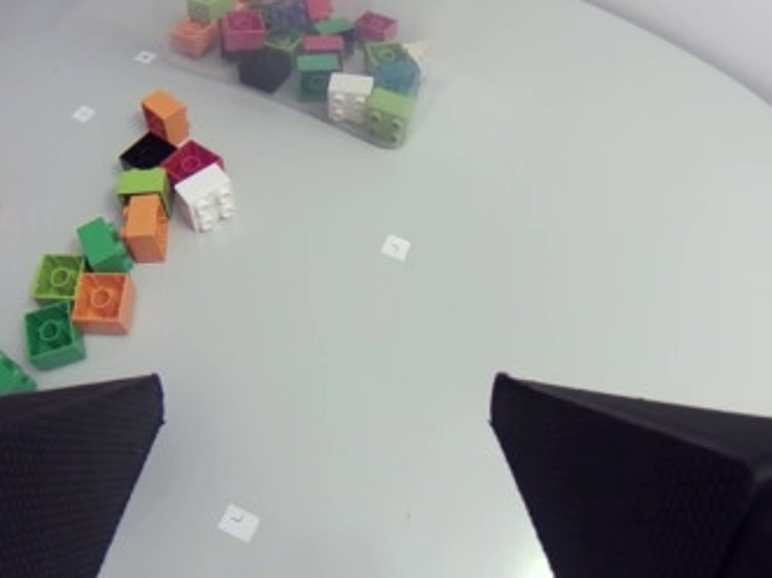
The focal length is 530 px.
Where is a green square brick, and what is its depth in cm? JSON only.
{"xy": [61, 266], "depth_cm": 31.4}
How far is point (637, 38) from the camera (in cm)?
52.0
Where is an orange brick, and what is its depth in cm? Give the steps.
Pixel: (145, 220)
Edge pixels: (143, 194), (143, 262)
Apparent size = 262 - 194 = 68 px
Physical size ≈ 4.3 cm
Depth = focal length * physical size / apparent size = 530 * 4.3 / 68 = 33.5 cm
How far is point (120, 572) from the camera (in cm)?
22.8
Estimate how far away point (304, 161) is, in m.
0.382
